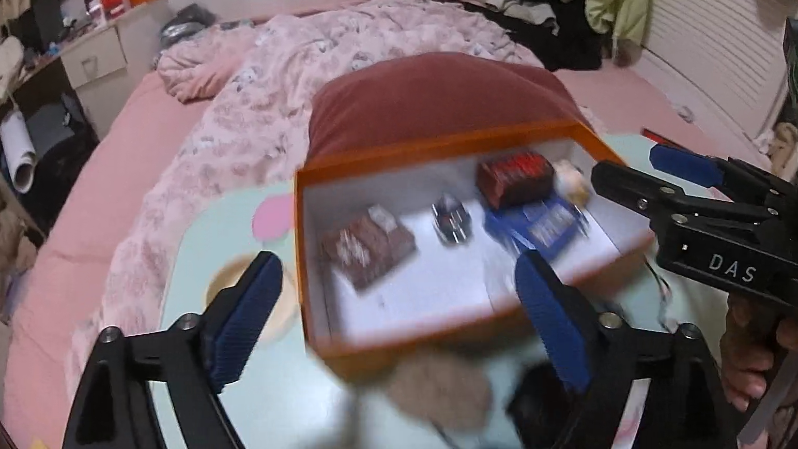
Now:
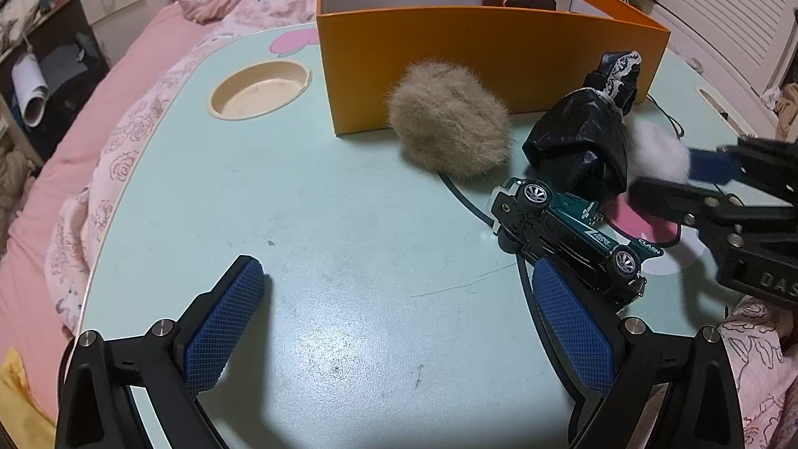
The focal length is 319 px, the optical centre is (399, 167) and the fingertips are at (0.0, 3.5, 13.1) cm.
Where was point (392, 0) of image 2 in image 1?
[376, 196]
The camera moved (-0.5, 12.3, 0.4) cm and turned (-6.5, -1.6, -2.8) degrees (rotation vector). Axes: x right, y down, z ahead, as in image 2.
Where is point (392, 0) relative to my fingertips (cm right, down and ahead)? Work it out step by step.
Same point in image 1: (376, 196)
Lens distortion: too large to triangulate
Depth by eye: about 23.0 cm
Right of the camera: about -0.6 cm
Down from the camera: about -13.3 cm
Offset = (right, down, depth) - fingertips = (-0.6, -13.3, 23.0) - (0.0, 3.5, 13.1) = (-0.6, -16.8, 9.9) cm
Between the fingers? no
